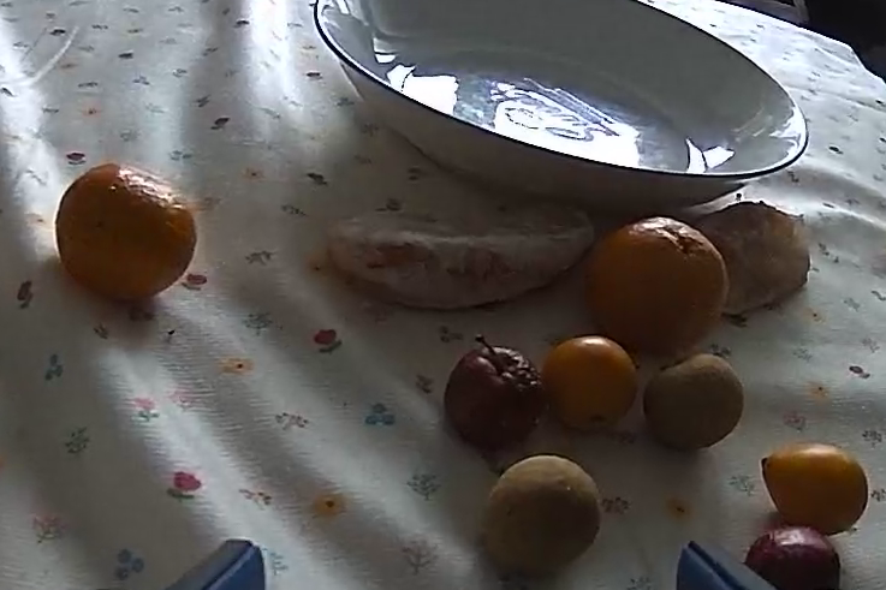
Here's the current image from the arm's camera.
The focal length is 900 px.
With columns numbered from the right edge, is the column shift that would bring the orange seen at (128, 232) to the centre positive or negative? Negative
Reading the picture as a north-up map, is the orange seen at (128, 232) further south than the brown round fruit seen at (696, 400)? No
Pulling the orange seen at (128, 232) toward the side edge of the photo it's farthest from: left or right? Right
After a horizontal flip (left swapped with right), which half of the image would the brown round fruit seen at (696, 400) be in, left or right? Left
